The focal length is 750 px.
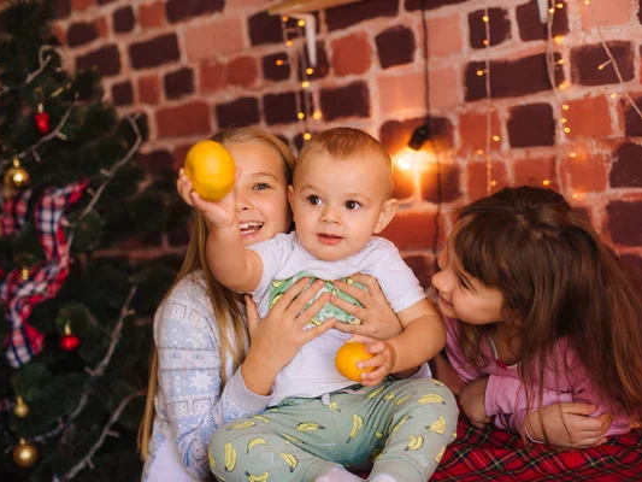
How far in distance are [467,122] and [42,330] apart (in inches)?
53.7

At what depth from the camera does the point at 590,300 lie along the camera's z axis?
144 cm

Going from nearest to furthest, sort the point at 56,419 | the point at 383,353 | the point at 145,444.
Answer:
the point at 383,353
the point at 145,444
the point at 56,419

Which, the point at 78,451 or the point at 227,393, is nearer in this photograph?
the point at 227,393

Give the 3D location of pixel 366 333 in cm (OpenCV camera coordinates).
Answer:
(9, 18, 150)

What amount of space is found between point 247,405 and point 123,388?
3.16 feet

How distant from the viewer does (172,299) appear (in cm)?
159

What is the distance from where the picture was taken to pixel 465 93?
198 centimetres

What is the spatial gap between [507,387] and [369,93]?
0.96m

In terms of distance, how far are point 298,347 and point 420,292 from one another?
298 mm

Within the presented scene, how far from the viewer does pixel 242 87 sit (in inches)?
96.5

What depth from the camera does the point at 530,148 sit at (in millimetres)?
1899

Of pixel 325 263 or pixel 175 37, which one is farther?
pixel 175 37

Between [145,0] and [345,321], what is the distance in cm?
163

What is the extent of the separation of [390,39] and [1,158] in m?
1.22

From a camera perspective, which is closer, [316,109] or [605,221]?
[605,221]

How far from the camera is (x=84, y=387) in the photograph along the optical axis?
7.41 ft

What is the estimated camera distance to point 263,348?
143 centimetres

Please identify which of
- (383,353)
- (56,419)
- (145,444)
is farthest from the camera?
(56,419)

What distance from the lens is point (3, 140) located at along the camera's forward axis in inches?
89.3

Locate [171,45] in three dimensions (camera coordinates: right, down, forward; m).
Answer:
(-0.51, -0.67, 2.59)

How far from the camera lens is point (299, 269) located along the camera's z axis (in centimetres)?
153

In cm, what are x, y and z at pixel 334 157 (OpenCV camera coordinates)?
(3, -16, 146)
